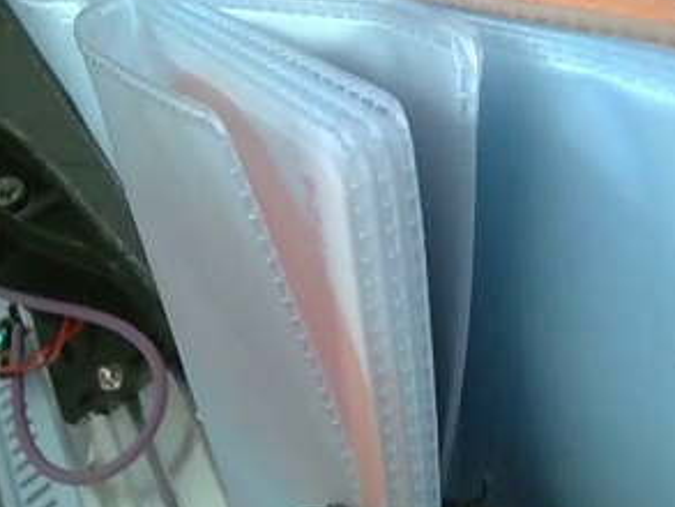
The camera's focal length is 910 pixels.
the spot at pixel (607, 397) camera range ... 0.081m.
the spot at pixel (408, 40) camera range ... 0.078m.
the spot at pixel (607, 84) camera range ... 0.066m.
